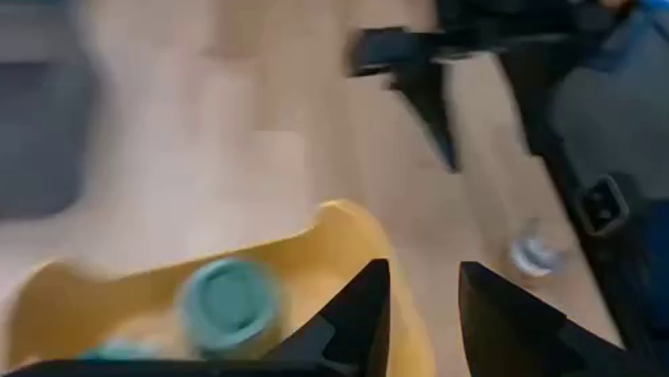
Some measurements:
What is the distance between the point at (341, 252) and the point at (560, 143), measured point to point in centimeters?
about 29.0 centimeters
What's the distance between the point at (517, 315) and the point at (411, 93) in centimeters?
about 23.7 centimeters
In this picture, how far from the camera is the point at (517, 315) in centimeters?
about 7.2 centimeters
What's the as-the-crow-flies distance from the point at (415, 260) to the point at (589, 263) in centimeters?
about 16.2 centimeters
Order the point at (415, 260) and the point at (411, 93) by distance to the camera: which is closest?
the point at (411, 93)
